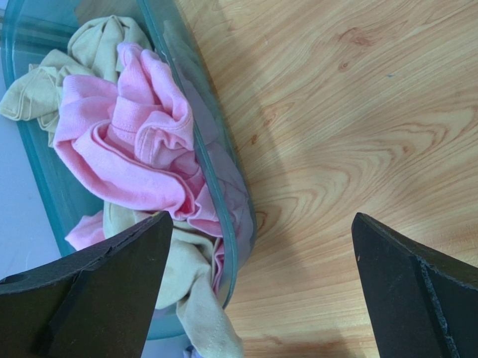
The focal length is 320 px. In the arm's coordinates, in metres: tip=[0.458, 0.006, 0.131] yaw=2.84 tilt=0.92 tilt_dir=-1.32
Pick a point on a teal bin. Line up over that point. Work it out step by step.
Teal bin: pixel (41, 25)
Where the gripper would land: (351, 191)
Gap right in the image ≈ -0.348 m
Gap up in the image ≈ 0.166 m
Image right, in the arm's axes = (cos(yaw), sin(yaw)) = (cos(2.84), sin(2.84)) = (-0.955, 0.297)
Image up, in the arm's axes = (-sin(yaw), cos(yaw)) = (-0.297, -0.955)
Move = gap right × image right + gap up × image up = -0.348 × (-0.955, 0.297) + 0.166 × (-0.297, -0.955) = (0.283, -0.262) m
New position = tip + move = (0.458, 0.006) + (0.283, -0.262) = (0.741, -0.256) m
Distance to move = √(0.283² + (-0.262)²) = 0.386 m
Lined up before the move (within 0.02 m)? 0.386 ≥ 0.02, so no
